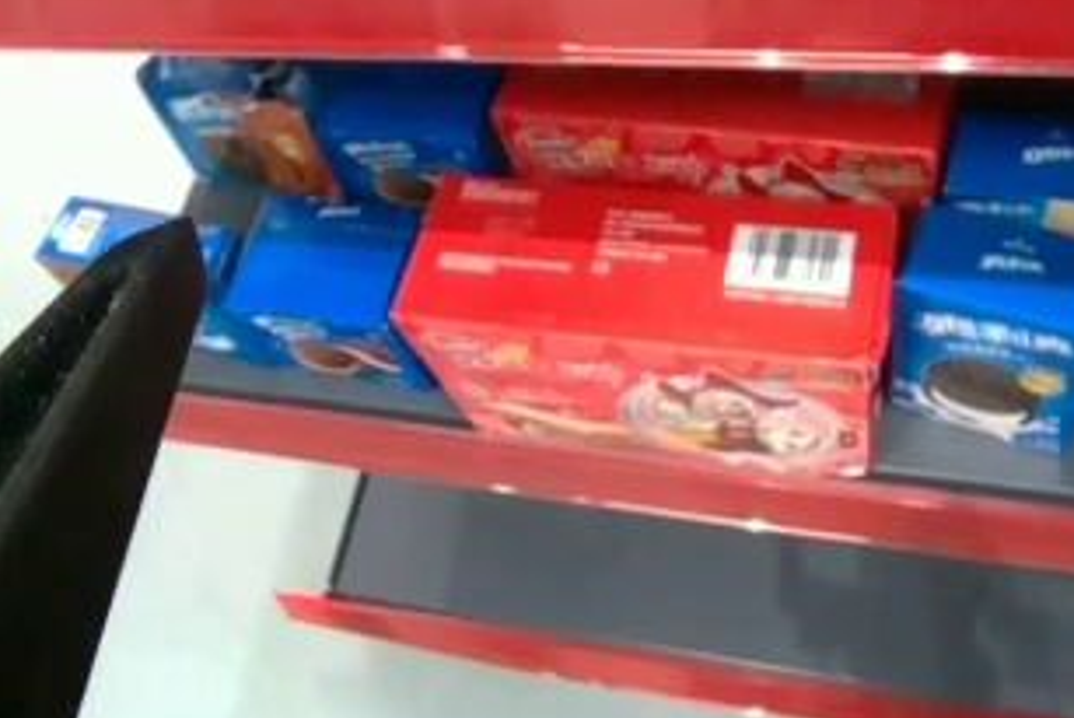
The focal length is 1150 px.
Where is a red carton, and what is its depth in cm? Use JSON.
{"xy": [631, 320], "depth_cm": 54.5}
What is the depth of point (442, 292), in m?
0.58
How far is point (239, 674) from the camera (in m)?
1.23
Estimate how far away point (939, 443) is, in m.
0.63
